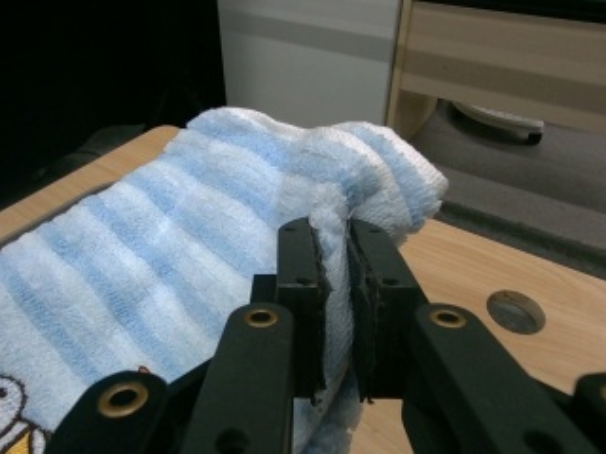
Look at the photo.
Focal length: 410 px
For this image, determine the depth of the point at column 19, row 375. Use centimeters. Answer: 9.4 cm.
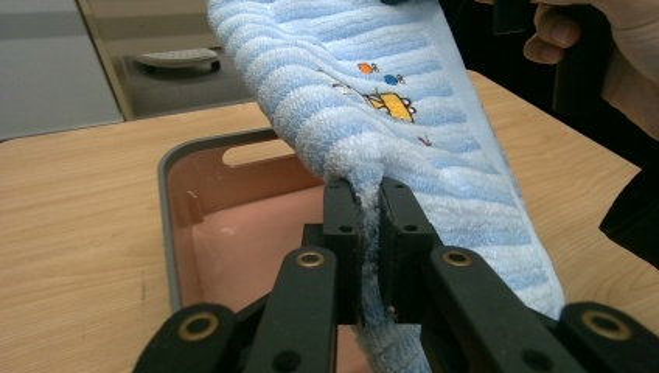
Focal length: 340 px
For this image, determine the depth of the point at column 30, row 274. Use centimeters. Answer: 29.2 cm.
